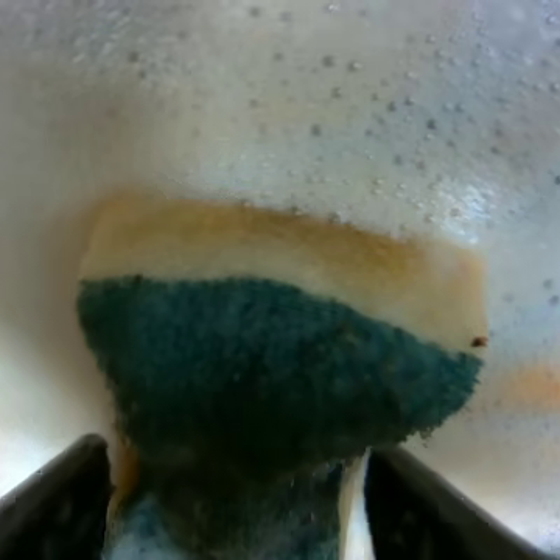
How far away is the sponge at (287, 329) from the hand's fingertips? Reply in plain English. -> Straight-line range from the fingertips to the sponge at (287, 329): 3.7 centimeters.
